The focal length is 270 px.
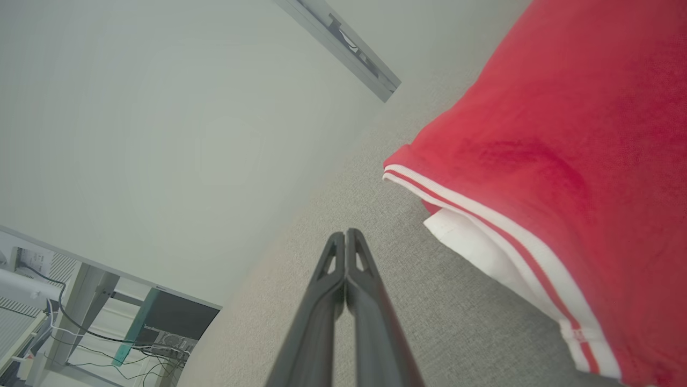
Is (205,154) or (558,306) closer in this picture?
(558,306)

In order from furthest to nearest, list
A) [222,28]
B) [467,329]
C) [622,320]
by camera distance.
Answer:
1. [222,28]
2. [467,329]
3. [622,320]

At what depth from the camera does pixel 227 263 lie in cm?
94.0

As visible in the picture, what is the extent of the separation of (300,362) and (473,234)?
0.12 meters

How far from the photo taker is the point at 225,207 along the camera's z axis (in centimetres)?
83.2

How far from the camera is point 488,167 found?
0.491 ft

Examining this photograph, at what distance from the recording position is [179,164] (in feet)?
2.43

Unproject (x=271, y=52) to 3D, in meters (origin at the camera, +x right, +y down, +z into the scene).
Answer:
(-0.178, -0.399, 0.650)

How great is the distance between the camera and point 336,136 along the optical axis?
777 mm

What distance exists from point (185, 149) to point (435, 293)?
0.77 m

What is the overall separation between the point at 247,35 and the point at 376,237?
0.63 meters

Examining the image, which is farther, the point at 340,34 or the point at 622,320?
the point at 340,34

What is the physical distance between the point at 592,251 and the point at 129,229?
1.03m

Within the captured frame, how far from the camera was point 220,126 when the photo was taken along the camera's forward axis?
0.71 meters

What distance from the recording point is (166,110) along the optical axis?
0.67 metres

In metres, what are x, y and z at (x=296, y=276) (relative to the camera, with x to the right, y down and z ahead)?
(-0.064, 0.084, 0.357)

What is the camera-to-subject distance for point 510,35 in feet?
0.56

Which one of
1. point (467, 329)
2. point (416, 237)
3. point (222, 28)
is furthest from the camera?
point (222, 28)

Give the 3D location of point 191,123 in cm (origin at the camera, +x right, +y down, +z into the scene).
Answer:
(-40.0, -24.1, 69.5)

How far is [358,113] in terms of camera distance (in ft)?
2.48

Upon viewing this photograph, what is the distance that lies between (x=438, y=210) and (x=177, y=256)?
95.8 centimetres

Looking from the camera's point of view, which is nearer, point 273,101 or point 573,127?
point 573,127

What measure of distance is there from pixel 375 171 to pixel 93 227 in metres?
0.91
